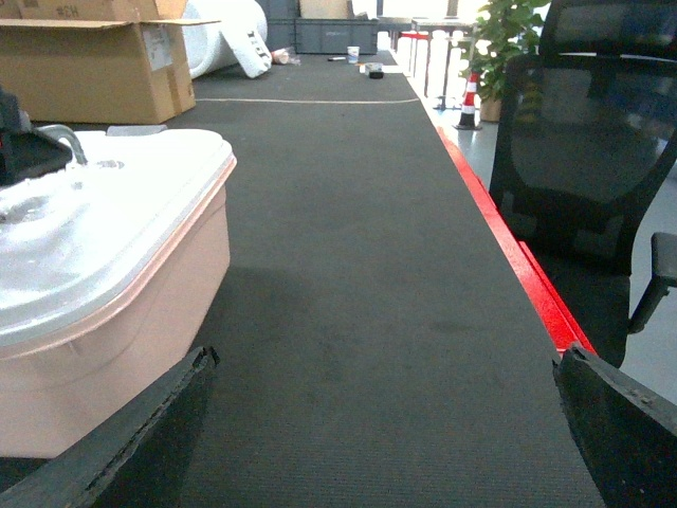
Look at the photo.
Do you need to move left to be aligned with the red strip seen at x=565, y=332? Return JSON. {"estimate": false}
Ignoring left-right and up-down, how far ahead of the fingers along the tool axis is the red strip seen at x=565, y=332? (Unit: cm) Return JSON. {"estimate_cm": 26.7}
